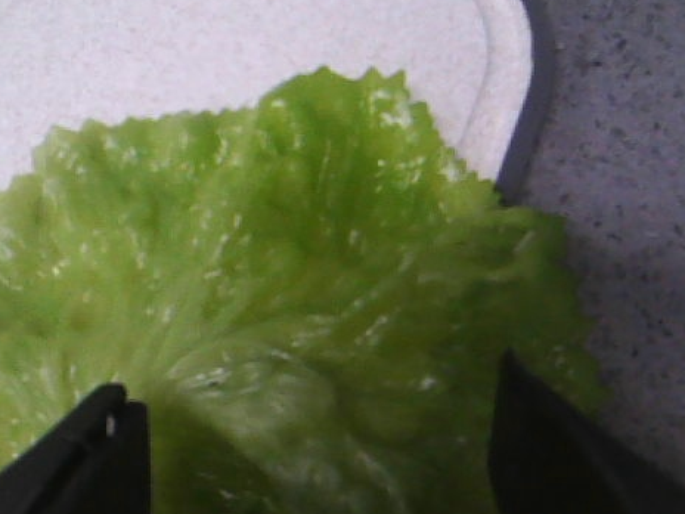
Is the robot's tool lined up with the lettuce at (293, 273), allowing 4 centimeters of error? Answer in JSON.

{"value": true}

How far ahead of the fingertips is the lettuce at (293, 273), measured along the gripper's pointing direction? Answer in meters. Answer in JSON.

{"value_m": 0.028}

